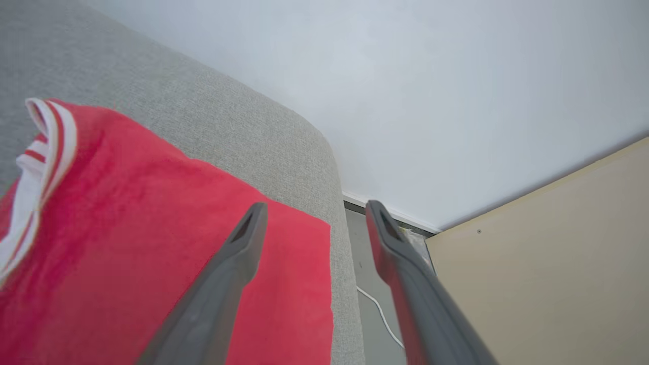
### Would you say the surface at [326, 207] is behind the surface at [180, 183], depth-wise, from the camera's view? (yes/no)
Yes

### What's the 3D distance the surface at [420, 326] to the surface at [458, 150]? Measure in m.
0.649 m

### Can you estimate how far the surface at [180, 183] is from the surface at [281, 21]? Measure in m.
0.353 m

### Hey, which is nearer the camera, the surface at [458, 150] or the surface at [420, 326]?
The surface at [420, 326]

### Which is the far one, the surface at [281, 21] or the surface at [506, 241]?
The surface at [506, 241]

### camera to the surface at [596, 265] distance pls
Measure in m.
0.555 m

